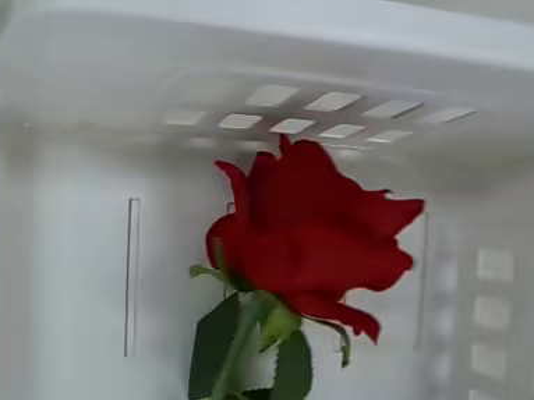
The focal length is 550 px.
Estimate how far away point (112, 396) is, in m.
0.255
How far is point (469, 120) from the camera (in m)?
0.221
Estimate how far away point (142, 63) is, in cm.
17.6
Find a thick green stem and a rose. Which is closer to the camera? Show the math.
Thick green stem: pixel (250, 315), depth: about 24.5 cm
Rose: pixel (299, 227), depth: about 20.9 cm
Depths: 20.9 < 24.5
Answer: rose
